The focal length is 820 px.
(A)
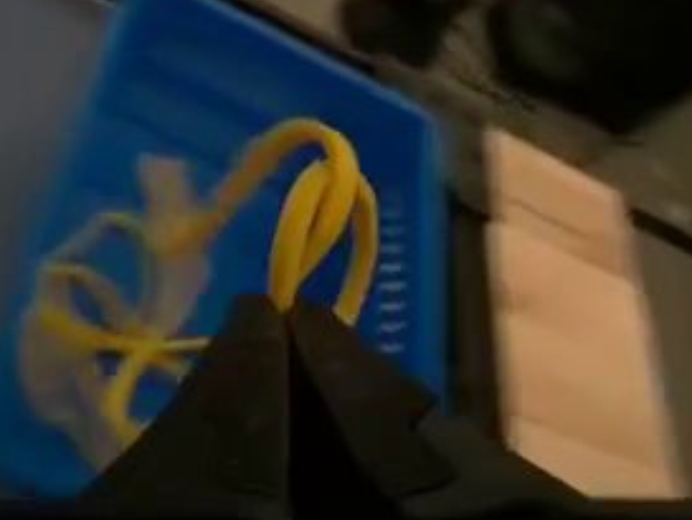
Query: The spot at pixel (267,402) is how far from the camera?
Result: 75 mm.
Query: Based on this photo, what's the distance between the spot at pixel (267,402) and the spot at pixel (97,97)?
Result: 149 mm.
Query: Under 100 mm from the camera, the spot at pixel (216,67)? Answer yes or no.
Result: No.
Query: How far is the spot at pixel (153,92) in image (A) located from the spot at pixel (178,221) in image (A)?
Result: 44 mm.
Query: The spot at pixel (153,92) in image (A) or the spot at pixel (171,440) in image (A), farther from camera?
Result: The spot at pixel (153,92) in image (A).
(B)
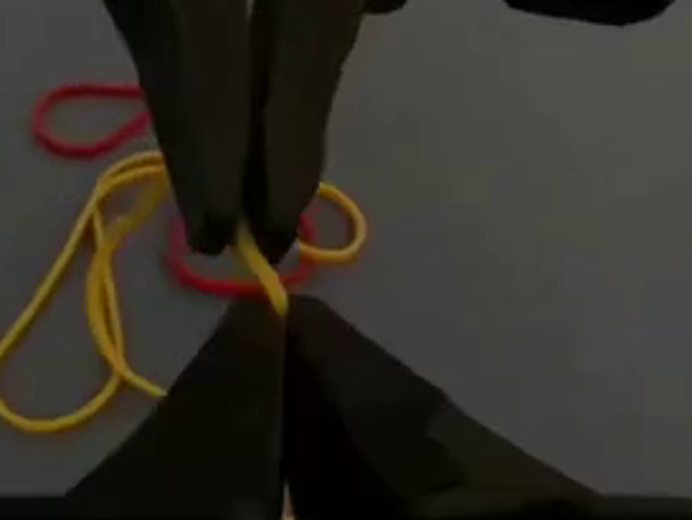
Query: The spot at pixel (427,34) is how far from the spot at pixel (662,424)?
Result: 160 mm.
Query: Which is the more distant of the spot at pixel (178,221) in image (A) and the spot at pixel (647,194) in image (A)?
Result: The spot at pixel (647,194) in image (A).
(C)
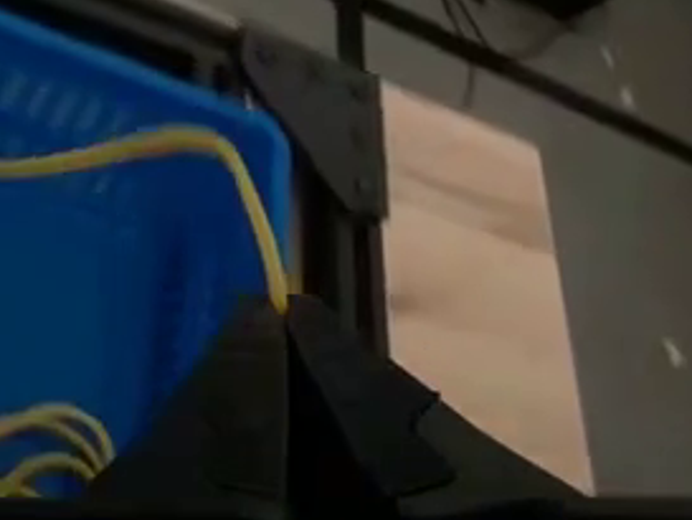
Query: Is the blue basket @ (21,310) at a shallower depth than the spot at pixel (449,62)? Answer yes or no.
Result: Yes.
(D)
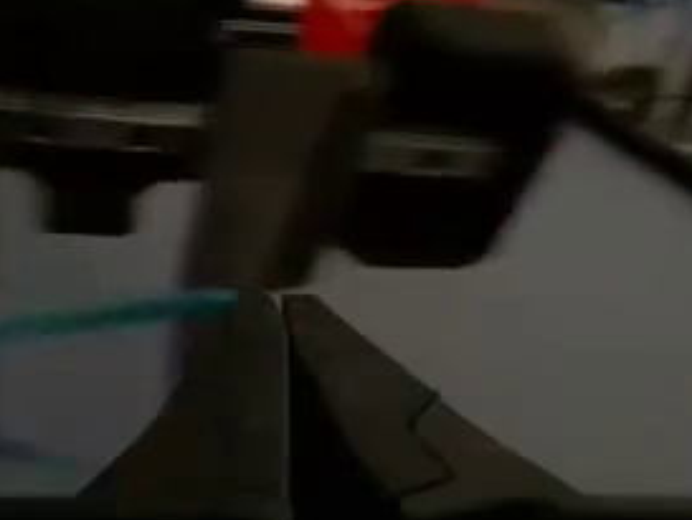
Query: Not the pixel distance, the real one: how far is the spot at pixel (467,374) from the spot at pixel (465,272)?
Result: 78 mm.
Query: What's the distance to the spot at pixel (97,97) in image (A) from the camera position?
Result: 202 mm.
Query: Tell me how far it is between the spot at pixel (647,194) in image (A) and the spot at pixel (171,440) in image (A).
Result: 2337 mm.
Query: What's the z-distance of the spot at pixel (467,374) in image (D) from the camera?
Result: 336 mm.
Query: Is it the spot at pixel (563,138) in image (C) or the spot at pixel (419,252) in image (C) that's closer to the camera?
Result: The spot at pixel (419,252) in image (C).
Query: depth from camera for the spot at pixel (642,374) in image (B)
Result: 243 mm.
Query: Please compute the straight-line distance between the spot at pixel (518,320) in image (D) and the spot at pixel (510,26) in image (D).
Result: 231 mm.
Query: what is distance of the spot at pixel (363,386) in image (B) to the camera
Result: 80 mm.
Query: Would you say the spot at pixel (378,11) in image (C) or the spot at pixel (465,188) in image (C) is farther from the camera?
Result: The spot at pixel (378,11) in image (C).
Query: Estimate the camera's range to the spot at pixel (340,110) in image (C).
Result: 293 mm.
